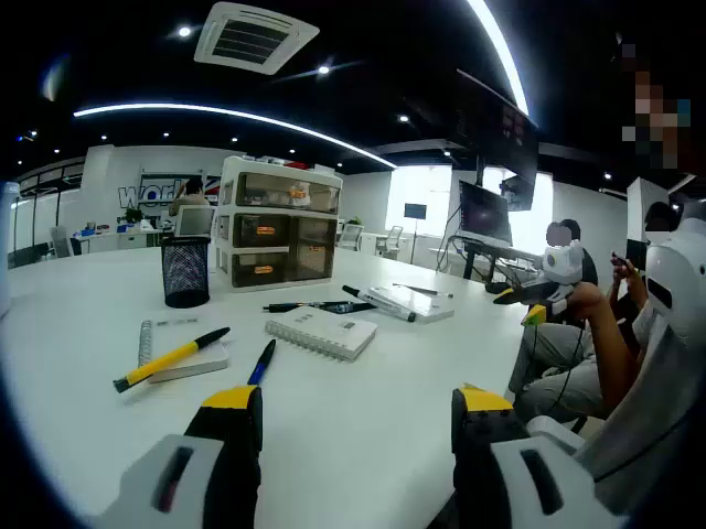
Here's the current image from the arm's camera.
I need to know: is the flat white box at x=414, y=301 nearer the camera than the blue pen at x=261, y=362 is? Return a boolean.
false
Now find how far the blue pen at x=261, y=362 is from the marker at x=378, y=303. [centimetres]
approx. 22 cm
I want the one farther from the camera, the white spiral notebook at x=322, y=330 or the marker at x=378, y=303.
the marker
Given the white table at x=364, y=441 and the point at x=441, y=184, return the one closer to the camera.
the white table at x=364, y=441
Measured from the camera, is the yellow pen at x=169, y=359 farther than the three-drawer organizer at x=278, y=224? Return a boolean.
false
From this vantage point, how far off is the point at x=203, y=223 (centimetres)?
approx. 195 cm
